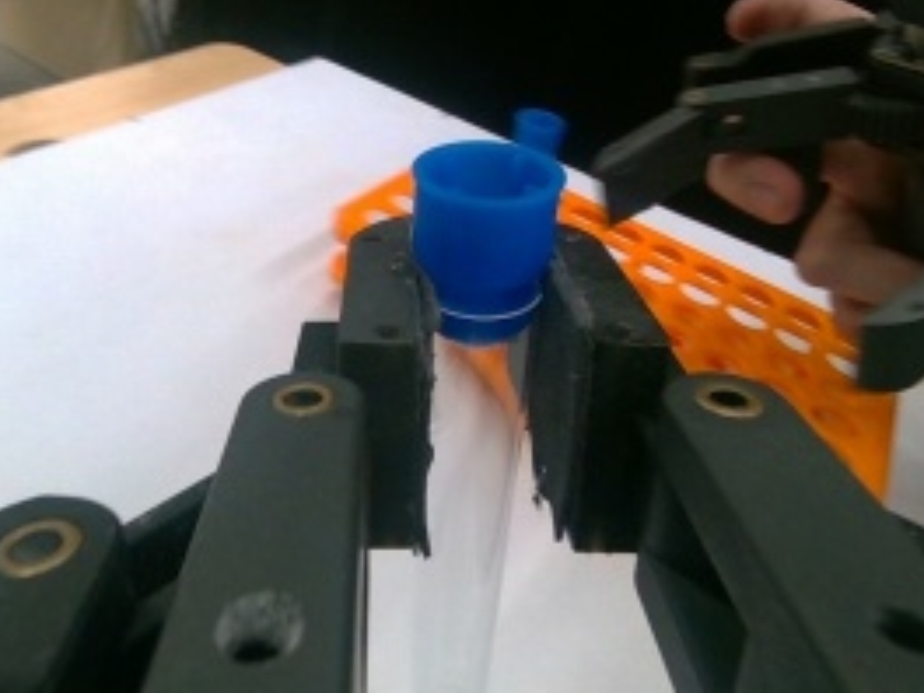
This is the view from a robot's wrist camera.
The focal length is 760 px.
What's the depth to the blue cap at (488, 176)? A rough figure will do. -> Roughly 10 cm.
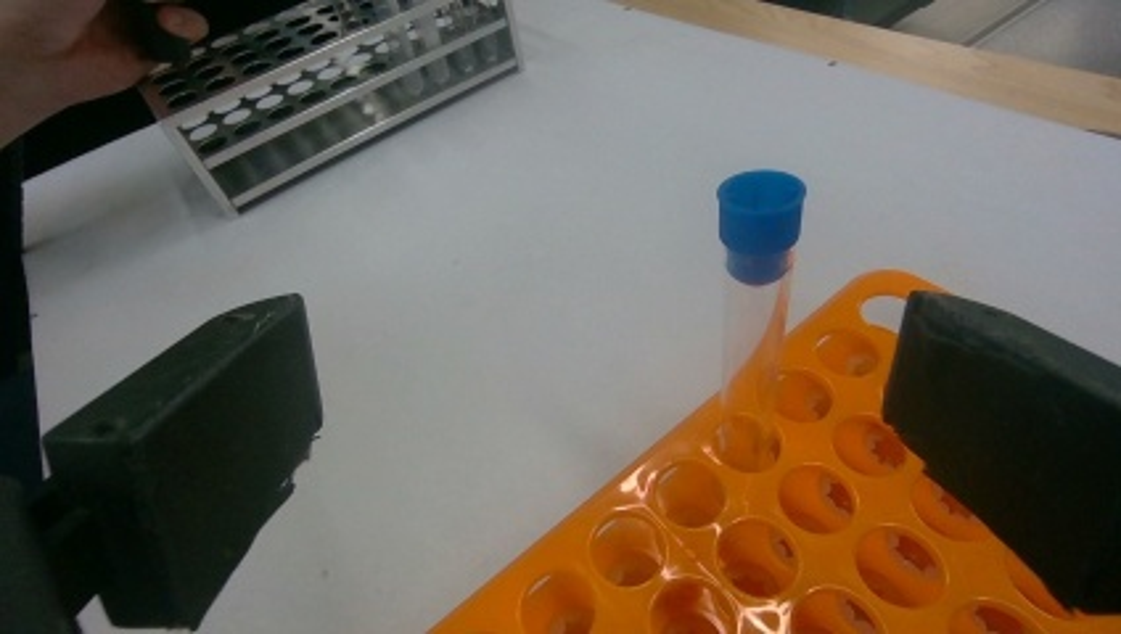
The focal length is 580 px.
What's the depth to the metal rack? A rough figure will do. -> Roughly 38 cm.
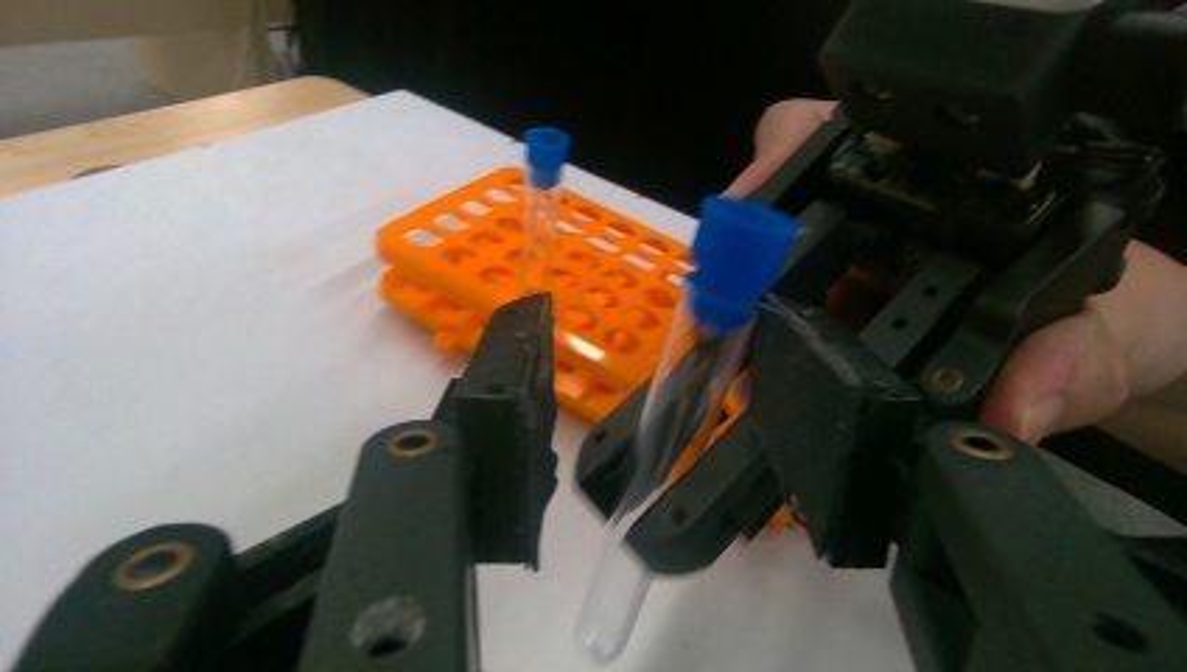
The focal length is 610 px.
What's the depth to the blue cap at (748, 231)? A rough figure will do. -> Roughly 9 cm.
